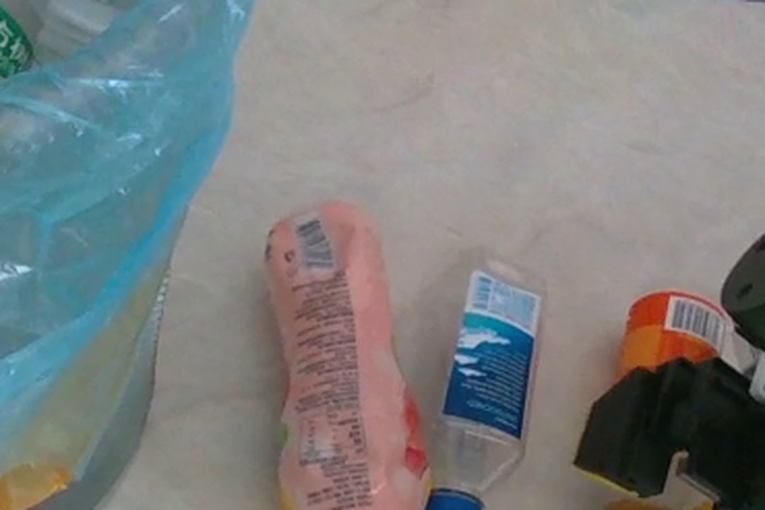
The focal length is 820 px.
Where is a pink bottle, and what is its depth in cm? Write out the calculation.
Position in the image: (342, 407)
Endpoints: (284, 421), (416, 412)
Apparent size = √((416 - 284)² + (421 - 412)²) = 132 px
Real size ≈ 6.0 cm
Depth = focal length · real size / apparent size = 820 · 6.0 / 132 = 37.3 cm
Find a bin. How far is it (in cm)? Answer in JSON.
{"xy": [3, 492], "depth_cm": 15.5}
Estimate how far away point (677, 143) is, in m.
0.62
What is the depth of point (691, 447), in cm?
35.7
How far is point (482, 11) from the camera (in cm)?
62.9
